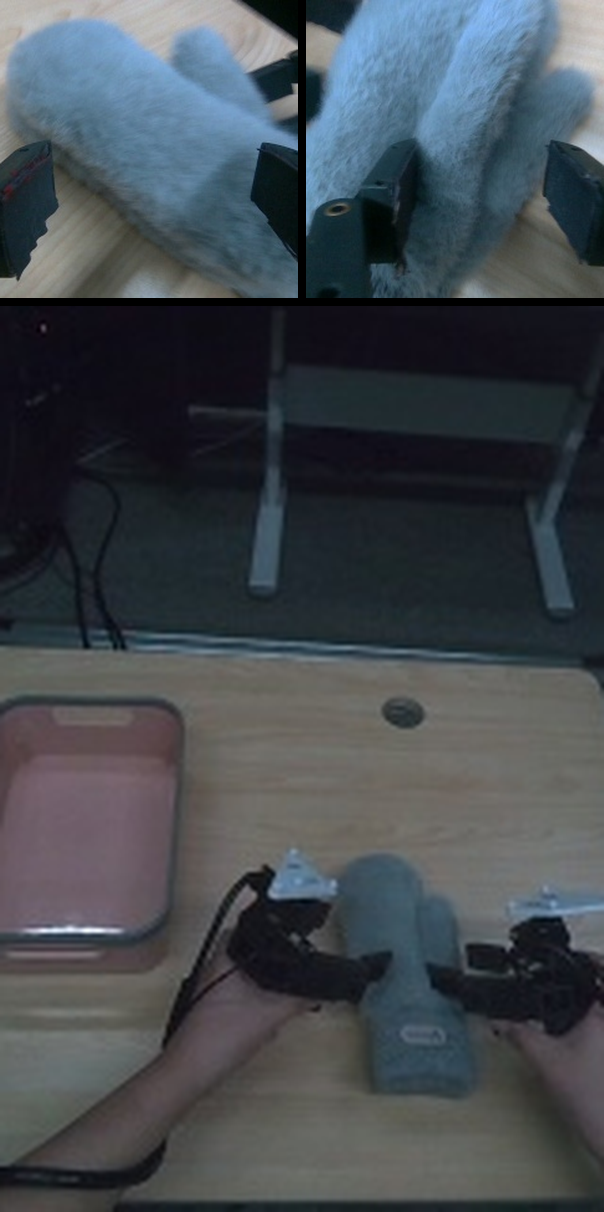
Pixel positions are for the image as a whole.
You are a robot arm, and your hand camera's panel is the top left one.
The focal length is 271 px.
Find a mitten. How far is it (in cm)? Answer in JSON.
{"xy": [146, 143], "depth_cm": 11.8}
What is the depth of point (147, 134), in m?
0.118
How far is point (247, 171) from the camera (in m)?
0.105
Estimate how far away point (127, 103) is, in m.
0.118
